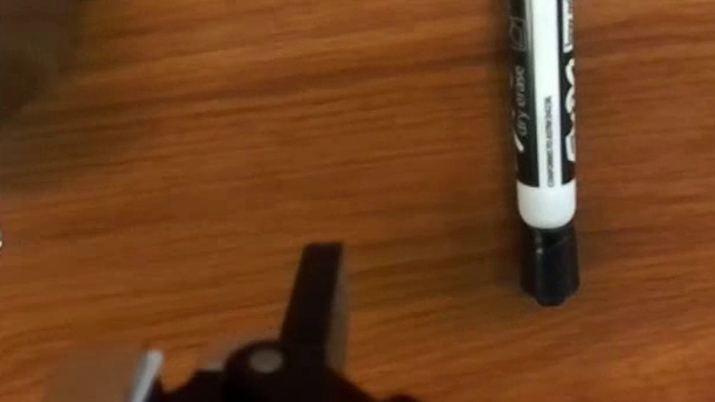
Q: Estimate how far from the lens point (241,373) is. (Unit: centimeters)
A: Looks like 11.4 cm.
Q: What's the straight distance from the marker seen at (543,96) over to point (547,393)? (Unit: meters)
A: 0.112 m
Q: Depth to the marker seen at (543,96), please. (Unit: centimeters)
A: It's roughly 24.2 cm from the lens.
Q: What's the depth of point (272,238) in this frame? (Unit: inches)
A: Around 10.7 in.
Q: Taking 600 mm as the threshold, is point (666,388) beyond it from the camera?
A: no
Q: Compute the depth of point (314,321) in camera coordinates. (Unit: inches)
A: It's about 5.1 in away.
